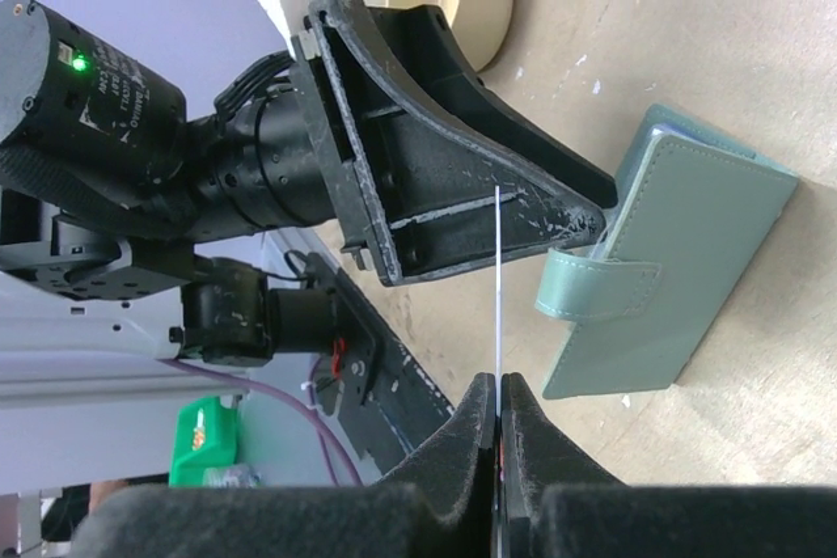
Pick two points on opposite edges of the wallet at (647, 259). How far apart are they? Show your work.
Actual span ≈ 13.1 cm
Opposite edges: (562, 397), (725, 135)
Span in pixels = sqrt((725 - 562)^2 + (397 - 135)^2) = 309 px
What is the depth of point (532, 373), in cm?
34.2
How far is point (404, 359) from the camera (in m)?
0.468
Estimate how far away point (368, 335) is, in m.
0.501
